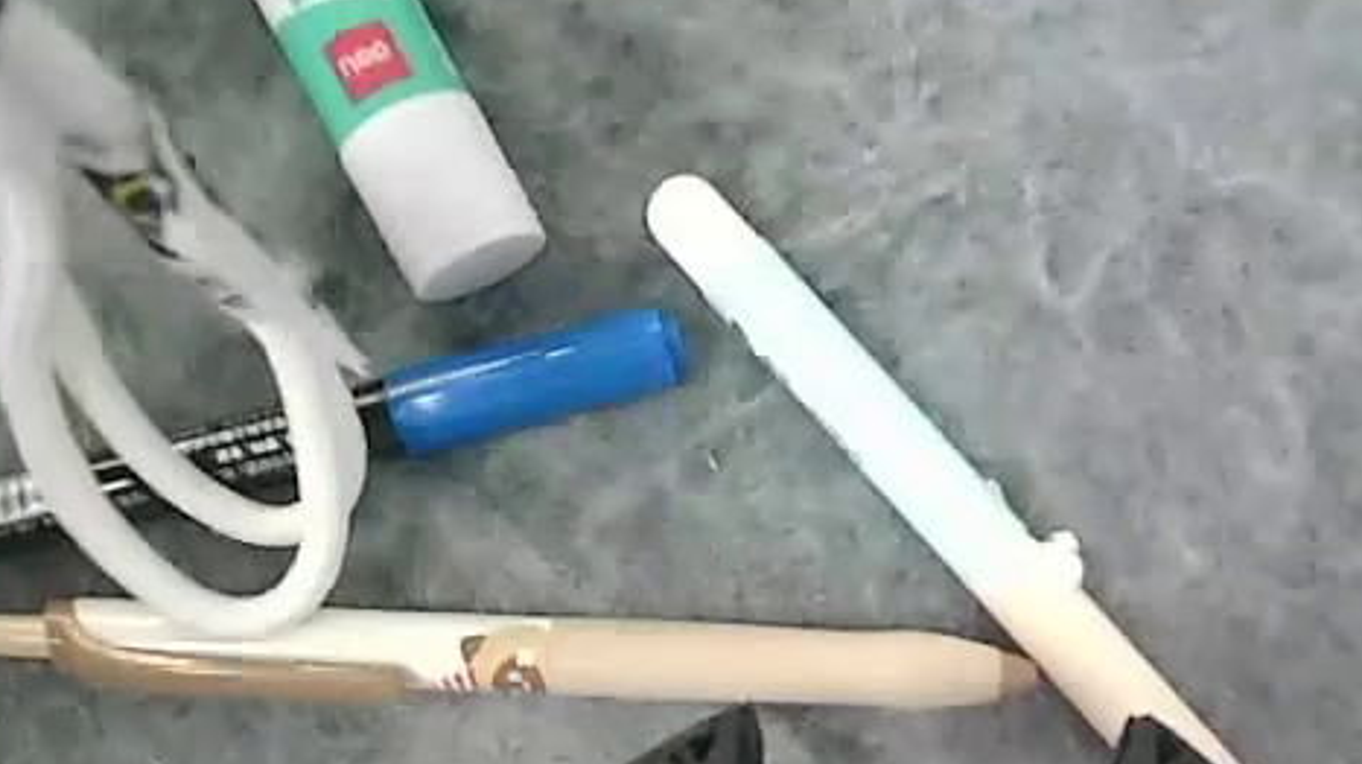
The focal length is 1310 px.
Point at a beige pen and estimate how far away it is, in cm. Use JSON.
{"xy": [497, 660], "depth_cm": 18.3}
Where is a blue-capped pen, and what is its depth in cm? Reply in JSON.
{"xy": [526, 383], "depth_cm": 18.8}
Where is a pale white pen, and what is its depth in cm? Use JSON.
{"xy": [882, 441], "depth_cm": 18.9}
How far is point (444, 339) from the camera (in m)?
0.20
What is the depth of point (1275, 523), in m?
0.20
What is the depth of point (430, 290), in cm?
19.3
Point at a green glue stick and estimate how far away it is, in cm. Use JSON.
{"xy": [354, 16], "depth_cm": 18.7}
